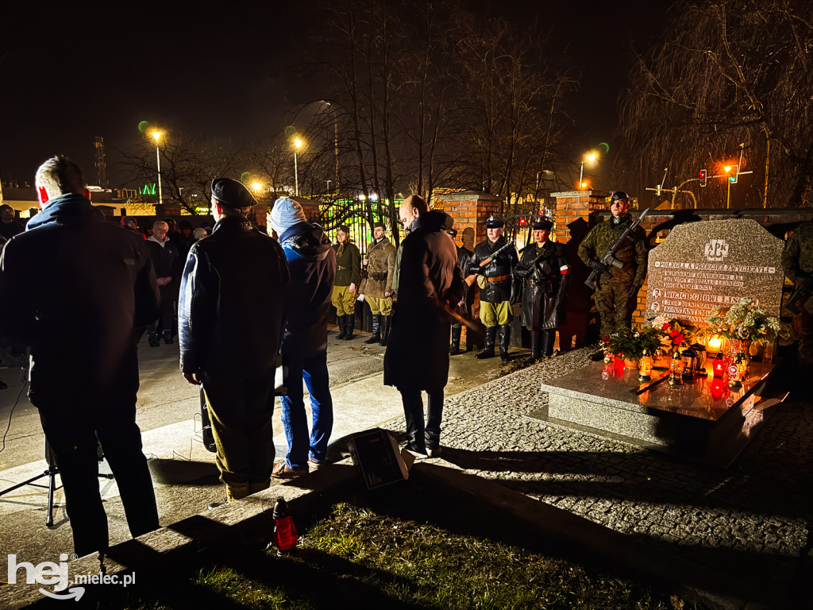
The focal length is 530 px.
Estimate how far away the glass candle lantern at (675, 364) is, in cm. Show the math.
Edge pixels: (678, 349), (673, 384)
Real span ≈ 35.9 cm
Span in the image = √((678 − 673)² + (384 − 349)²) = 35 px
Distance from the camera = focal length × real span / span in the image = 530 × 35.9 / 35 = 543.6 cm
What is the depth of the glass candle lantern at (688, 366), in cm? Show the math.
Edge pixels: (689, 347), (690, 380)
Real span ≈ 33.5 cm
Span in the image = √((690 − 689)² + (380 − 347)²) = 33 px
Distance from the camera = focal length × real span / span in the image = 530 × 33.5 / 33 = 538.0 cm
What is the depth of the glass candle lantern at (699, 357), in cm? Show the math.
Edge pixels: (698, 343), (701, 376)
Real span ≈ 34.7 cm
Span in the image = √((701 − 698)² + (376 − 343)²) = 33 px
Distance from the camera = focal length × real span / span in the image = 530 × 34.7 / 33 = 557.3 cm
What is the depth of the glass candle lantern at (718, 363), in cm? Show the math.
Edge pixels: (719, 351), (720, 378)
Real span ≈ 28.4 cm
Span in the image = √((720 − 719)² + (378 − 351)²) = 27 px
Distance from the camera = focal length × real span / span in the image = 530 × 28.4 / 27 = 557.5 cm
